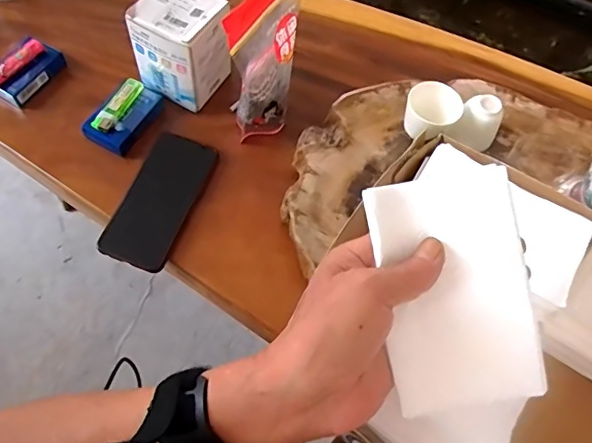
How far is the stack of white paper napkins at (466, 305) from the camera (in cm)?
29.8
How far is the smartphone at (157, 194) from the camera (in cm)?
53.9
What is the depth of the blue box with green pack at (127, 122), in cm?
57.9
